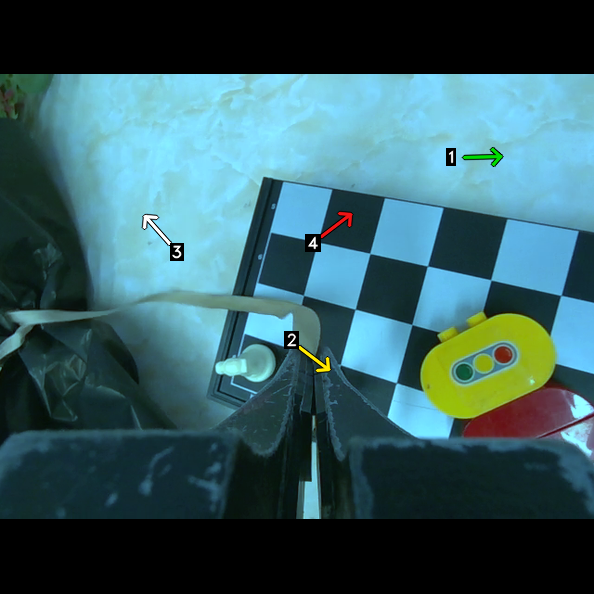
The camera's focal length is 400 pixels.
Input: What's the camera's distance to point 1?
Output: 25.4 cm
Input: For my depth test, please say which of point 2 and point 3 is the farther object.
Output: point 3
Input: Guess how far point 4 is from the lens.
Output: 25.2 cm
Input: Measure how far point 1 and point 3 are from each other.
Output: 29.2 cm
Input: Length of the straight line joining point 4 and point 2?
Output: 15.9 cm
